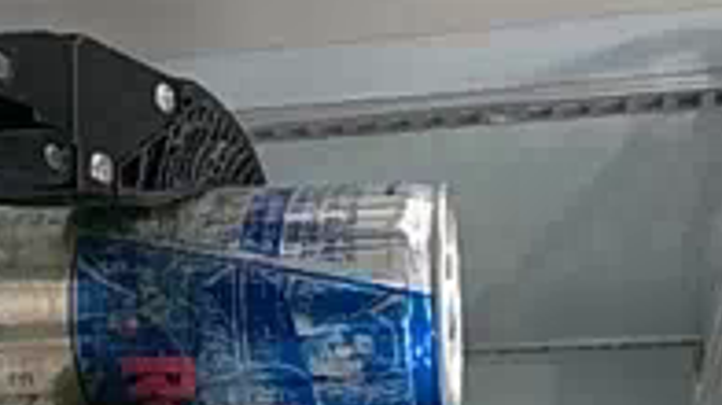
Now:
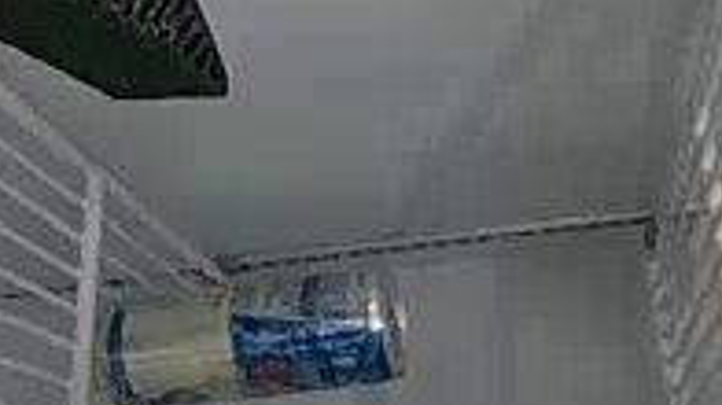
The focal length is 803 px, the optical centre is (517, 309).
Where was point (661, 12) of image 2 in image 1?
[693, 195]
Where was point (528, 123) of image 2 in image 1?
[582, 267]
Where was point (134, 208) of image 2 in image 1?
hidden
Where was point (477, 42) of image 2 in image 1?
[534, 211]
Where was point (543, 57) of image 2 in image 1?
[592, 222]
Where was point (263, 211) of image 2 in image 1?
hidden
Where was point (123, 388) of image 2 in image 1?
out of view
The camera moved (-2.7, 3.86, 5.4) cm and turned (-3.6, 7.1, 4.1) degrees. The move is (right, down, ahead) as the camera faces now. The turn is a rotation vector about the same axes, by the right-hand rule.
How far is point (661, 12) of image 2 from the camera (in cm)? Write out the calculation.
In image 1: (693, 195)
Lens distortion: small
Without the rotation = (693, 195) rotated by (3.6, -7.1, -4.1) degrees = (582, 137)
Shift in y = 137 - 12 = 125 px
Pixels from centre = 137 - 309 = -172 px
Depth = (focal length · move down - pixels from centre · move ahead) / shift = (803 · 3.86 - (-172) · 5.4) / 125 = (3099.58 - (-928.8)) / 125 = 4028.38 / 125 = 32.2 cm
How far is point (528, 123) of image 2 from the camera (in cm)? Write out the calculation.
In image 1: (582, 267)
Lens distortion: small
Without the rotation = (582, 267) rotated by (3.6, -7.1, -4.1) degrees = (477, 215)
Shift in y = 215 - 123 = 92 px
Pixels from centre = 215 - 309 = -94 px
Depth = (focal length · move down - pixels from centre · move ahead) / shift = (803 · 3.86 - (-94) · 5.4) / 92 = (3099.58 - (-507.6)) / 92 = 3607.18 / 92 = 39.2 cm
